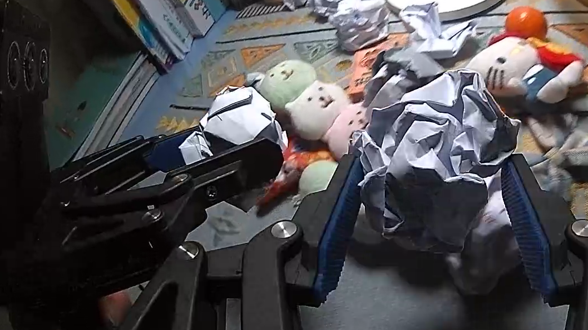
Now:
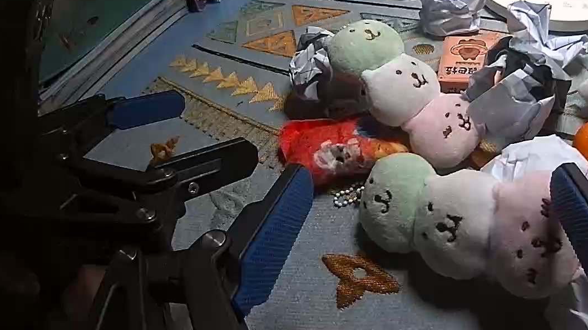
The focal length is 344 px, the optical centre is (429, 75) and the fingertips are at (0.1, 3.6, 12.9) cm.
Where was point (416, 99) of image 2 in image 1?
[326, 116]
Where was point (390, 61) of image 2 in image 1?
[304, 91]
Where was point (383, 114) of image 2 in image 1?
[305, 133]
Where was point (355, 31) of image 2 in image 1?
[274, 75]
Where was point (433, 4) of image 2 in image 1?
[340, 27]
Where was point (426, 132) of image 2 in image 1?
[338, 139]
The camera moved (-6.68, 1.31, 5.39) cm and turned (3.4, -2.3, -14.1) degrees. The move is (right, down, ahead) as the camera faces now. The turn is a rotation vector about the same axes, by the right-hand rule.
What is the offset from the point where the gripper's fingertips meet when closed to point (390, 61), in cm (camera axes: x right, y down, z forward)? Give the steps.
Match in image 1: (304, 91)
Lens distortion: too large to triangulate
Estimated depth ≈ 20.8 cm
Right of the camera = (x − centre x) × depth / focal length = (390 − 429) × 20.8 / 344 = -2.4 cm
Down from the camera = (y − centre y) × depth / focal length = (61 − 75) × 20.8 / 344 = -0.8 cm
From the fingertips = (right, down, depth) − fingertips = (-2.4, -0.8, 20.8) − (0.1, 3.6, 12.9) = (-2.5, -4.4, 7.9) cm
Is that point where the fingertips would close? no
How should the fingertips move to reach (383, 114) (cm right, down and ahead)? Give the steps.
Match in image 1: (305, 133)
Lens distortion: too large to triangulate
Estimated depth ≈ 19.1 cm
Right of the camera = (x − centre x) × depth / focal length = (383 − 429) × 19.1 / 344 = -2.6 cm
Down from the camera = (y − centre y) × depth / focal length = (114 − 75) × 19.1 / 344 = 2.2 cm
From the fingertips = (right, down, depth) − fingertips = (-2.6, 2.2, 19.1) − (0.1, 3.6, 12.9) = (-2.7, -1.4, 6.2) cm
Is that point where the fingertips would close? no
